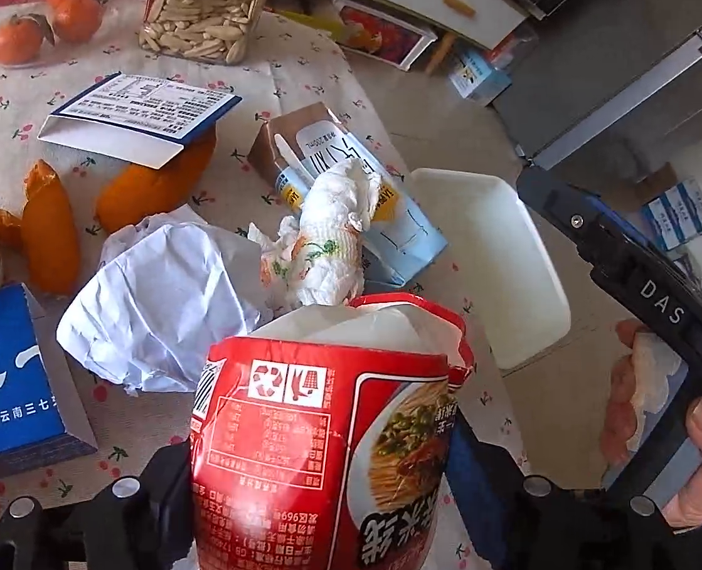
The actual distance between the spot at (x=361, y=365) and the spot at (x=337, y=533) is close to 3.7 centimetres.
Looking through the camera, the spot at (x=41, y=115) is about 27.9 centimetres away.
From the viewpoint of this photo, the spot at (x=367, y=473) is 7.2 centimetres away.
Of the spot at (x=142, y=454) and the spot at (x=337, y=533), the one sitting further away is the spot at (x=142, y=454).
Weighing the spot at (x=244, y=417) against the spot at (x=588, y=74) for camera distance, the nearer is the spot at (x=244, y=417).
From where the picture was taken, the spot at (x=361, y=365) is about 7.5 centimetres away.
